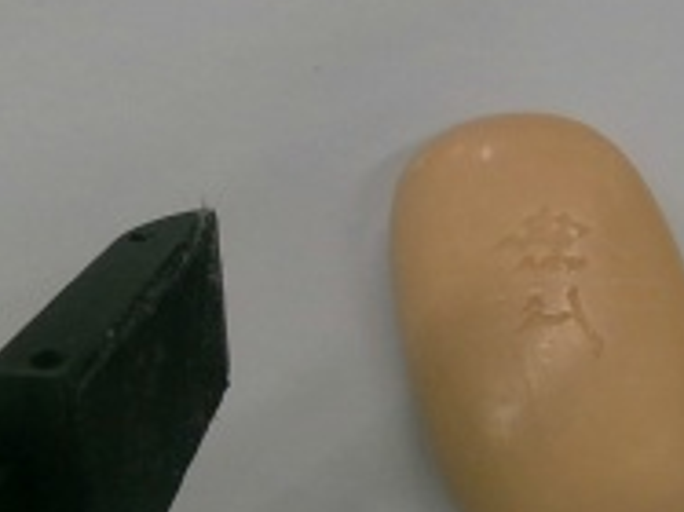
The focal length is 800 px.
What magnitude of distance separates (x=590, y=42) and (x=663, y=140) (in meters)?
0.035

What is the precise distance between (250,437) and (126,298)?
87 millimetres

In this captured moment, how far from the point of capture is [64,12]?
0.218 m

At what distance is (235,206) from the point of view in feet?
0.611

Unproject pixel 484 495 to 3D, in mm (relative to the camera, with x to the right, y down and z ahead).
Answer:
(25, 41, 137)

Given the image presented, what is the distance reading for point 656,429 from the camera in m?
0.132

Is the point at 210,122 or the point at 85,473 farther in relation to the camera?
the point at 210,122

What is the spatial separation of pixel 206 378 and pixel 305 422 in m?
0.071

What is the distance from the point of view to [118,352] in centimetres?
7.5

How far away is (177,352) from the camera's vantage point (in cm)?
8.7

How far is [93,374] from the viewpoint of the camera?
7.1 cm

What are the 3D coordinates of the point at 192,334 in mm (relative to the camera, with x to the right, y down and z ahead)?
(-16, 9, 90)

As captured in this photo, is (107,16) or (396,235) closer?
(396,235)

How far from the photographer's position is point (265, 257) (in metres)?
0.180

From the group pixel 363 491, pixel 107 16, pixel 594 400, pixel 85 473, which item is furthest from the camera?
pixel 107 16

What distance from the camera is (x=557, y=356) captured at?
13.7 centimetres

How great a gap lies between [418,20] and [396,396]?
0.336ft

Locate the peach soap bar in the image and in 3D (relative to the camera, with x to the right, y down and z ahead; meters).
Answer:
(557,330), at (0.038, 0.013, 0.138)
